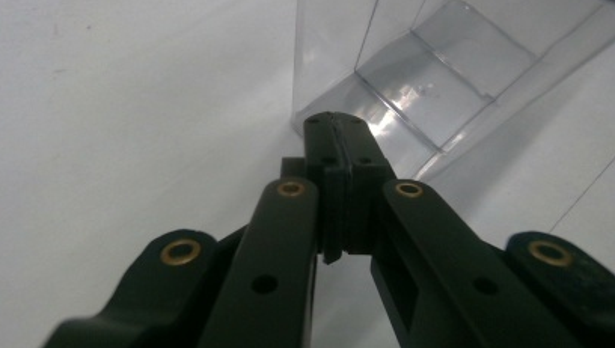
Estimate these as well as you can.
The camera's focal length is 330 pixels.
I'd like the distance from the camera to the box seen at (412,82). Answer unknown if you can't see it.
Answer:
Maybe 0.155 meters.
Checking: how far is pixel (110,23) from my camera right now?
Answer:
I'd estimate 0.153 meters.
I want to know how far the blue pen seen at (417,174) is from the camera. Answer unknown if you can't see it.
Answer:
unknown
